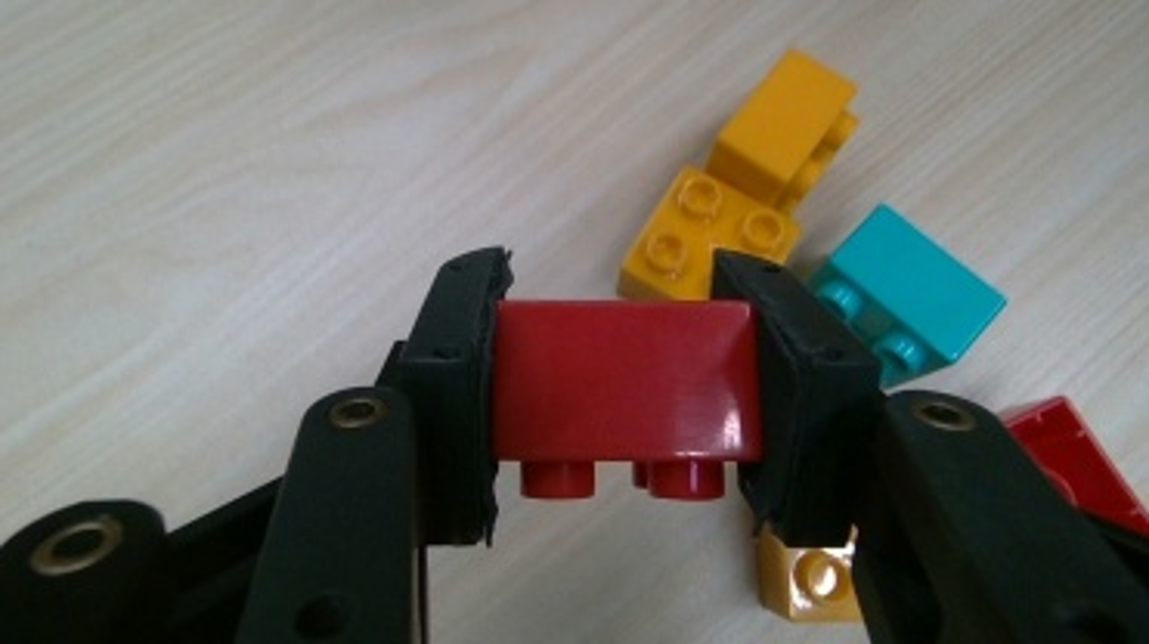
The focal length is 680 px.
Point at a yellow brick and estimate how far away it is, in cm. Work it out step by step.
Pixel: (791, 125)
Opposite edges: (745, 190), (829, 71)
Apparent size = √((829 − 745)² + (190 − 71)²) = 146 px
True size ≈ 3.4 cm
Distance = focal length × true size / apparent size = 680 × 3.4 / 146 = 15.8 cm
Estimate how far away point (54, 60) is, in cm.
20.6
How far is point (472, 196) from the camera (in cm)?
18.4
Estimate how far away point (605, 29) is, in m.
0.201
